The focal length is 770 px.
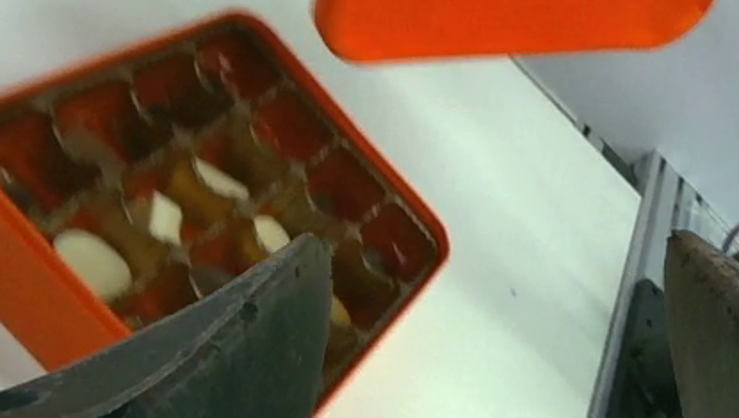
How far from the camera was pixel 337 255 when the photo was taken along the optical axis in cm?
40.3

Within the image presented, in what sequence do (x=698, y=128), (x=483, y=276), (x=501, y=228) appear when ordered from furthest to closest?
(x=698, y=128)
(x=501, y=228)
(x=483, y=276)

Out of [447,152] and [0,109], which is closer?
[0,109]

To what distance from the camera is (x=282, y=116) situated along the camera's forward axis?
0.434 metres

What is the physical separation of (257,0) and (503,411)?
1.033ft

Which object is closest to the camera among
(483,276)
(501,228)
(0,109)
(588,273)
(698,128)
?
(0,109)

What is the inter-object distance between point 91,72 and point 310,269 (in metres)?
0.264

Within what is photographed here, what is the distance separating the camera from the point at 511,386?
1.614 ft

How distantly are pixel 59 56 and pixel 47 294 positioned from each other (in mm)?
157

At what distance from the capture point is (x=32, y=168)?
1.150ft

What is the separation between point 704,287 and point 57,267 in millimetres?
255

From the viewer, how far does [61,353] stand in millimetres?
332

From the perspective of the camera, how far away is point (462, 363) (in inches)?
18.77

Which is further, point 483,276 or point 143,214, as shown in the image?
point 483,276

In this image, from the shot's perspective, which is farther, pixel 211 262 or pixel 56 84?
pixel 211 262

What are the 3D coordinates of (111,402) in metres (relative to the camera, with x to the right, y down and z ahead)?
(-0.023, 0.018, 0.078)

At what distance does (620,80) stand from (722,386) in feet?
2.337

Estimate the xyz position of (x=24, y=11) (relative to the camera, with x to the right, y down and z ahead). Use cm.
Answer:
(-17.5, -10.3, 42.4)

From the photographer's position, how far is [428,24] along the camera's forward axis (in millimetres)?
260

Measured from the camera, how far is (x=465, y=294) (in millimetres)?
510

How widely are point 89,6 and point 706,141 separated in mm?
597

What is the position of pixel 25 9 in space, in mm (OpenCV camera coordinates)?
(-174, -104, 424)

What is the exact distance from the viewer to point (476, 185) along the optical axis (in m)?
0.575
